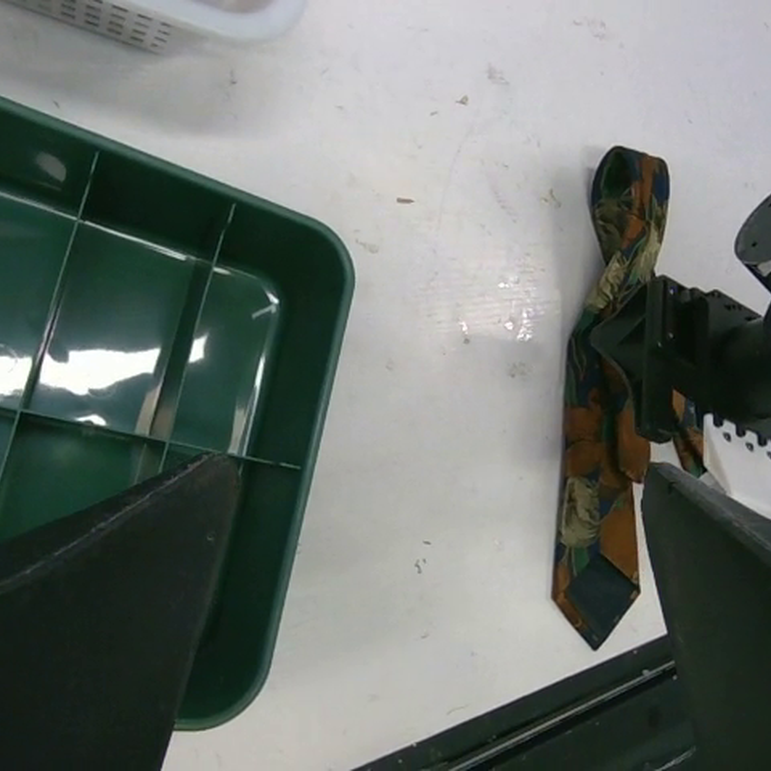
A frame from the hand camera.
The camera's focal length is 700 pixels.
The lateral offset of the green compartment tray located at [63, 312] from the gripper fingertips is 19.8 cm to the left.
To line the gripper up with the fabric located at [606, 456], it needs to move 11.4 cm to the right.
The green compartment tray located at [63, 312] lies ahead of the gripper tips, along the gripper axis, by 17.1 cm.
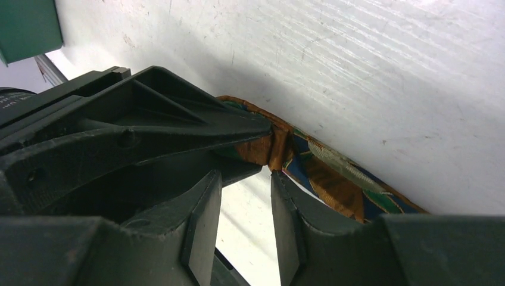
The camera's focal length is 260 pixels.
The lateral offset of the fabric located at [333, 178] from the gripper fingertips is 5.0 cm to the right.
